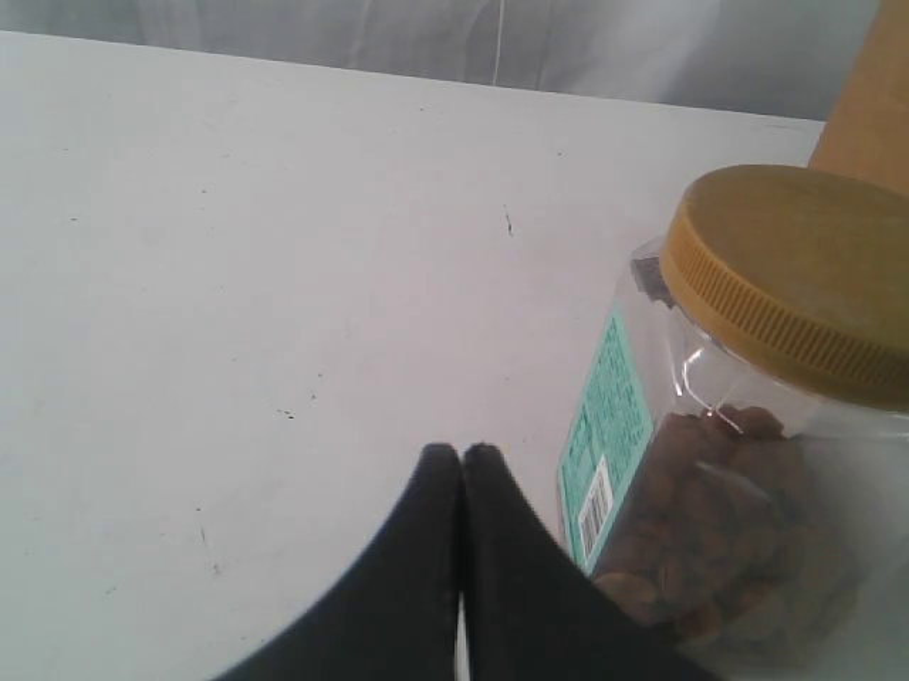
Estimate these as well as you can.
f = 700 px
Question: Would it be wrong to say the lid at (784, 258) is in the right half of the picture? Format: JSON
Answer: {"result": "no"}

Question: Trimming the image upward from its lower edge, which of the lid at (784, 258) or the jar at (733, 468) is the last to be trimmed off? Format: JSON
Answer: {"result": "the lid"}

